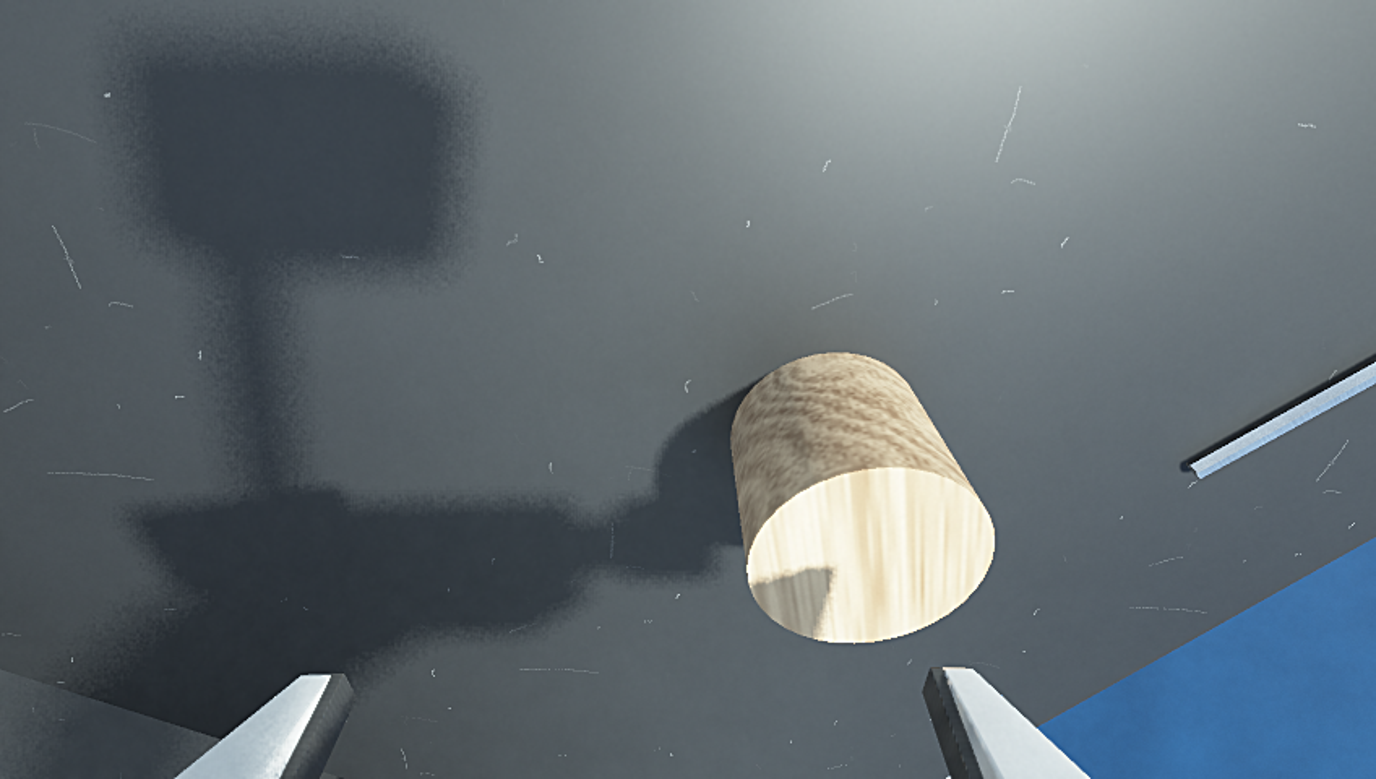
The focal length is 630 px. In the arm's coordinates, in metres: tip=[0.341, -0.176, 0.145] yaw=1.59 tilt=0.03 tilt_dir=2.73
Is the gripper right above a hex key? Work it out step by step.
Hex key: pixel (1285, 419)
Going straight down, the gripper lands at: (652, 419)
Error right in the picture: about 0.194 m
Error up in the picture: about -0.001 m
Picture right, in the arm's axes = (cos(yaw), sin(yaw)) = (cos(1.59), sin(1.59)) = (-0.019, 1.000)
Picture up, in the arm's axes = (-sin(yaw), cos(yaw)) = (-1.000, -0.019)
Move = error right * picture right + error up * picture up = 0.194 * (-0.019, 1.000) + (-0.001) * (-1.000, -0.019) = (-0.003, 0.194) m
Target = tip + move = (0.341, -0.176) + (-0.003, 0.194) = (0.338, 0.018) m
Length of the move = sqrt((-0.003)^2 + 0.194^2) = 0.194 m
Lined up (within 0.02 m)? 0.194 >= 0.02, so no
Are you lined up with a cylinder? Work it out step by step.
Cylinder: pixel (852, 503)
Going straight down, the gripper lands at: (652, 419)
Error right in the picture: about 0.047 m
Error up in the picture: about 0.012 m, ignoring height (the point only appears below the landing spot because of the viewpoint)
Picture right, in the arm's axes = (cos(yaw), sin(yaw)) = (cos(1.59), sin(1.59)) = (-0.019, 1.000)
Picture up, in the arm's axes = (-sin(yaw), cos(yaw)) = (-1.000, -0.019)
Move = error right * picture right + error up * picture up = 0.047 * (-0.019, 1.000) + 0.012 * (-1.000, -0.019) = (-0.013, 0.047) m
Target = tip + move = (0.341, -0.176) + (-0.013, 0.047) = (0.328, -0.129) m
Length of the move = sqrt((-0.013)^2 + 0.047^2) = 0.049 m
Lined up (within 0.02 m)? 0.049 >= 0.02, so no
